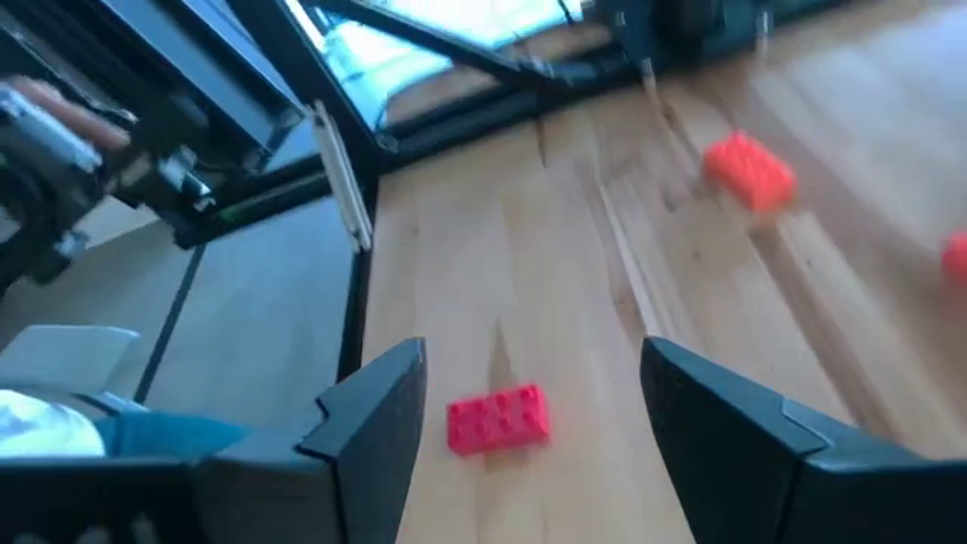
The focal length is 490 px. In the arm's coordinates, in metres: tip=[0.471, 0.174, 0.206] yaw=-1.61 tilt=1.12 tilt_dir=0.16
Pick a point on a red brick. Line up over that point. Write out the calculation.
Red brick: pixel (496, 419)
Spot straight below the gripper: below the image
Offset right in the image ≈ -0.084 m
Offset up in the image ≈ 0.077 m
Image right, in the arm's axes = (cos(yaw), sin(yaw)) = (cos(-1.61), sin(-1.61)) = (-0.039, -0.999)
Image up, in the arm's axes = (-sin(yaw), cos(yaw)) = (0.999, -0.039)
Move = offset right · image right + offset up · image up = -0.084 · (-0.039, -0.999) + 0.077 · (0.999, -0.039) = (0.080, 0.081) m
New position = tip + move = (0.471, 0.174) + (0.080, 0.081) = (0.551, 0.255) m
Distance to move = √(0.080² + 0.081²) = 0.114 m
Already lined up (within 0.02 m)? 0.114 ≥ 0.02, so no
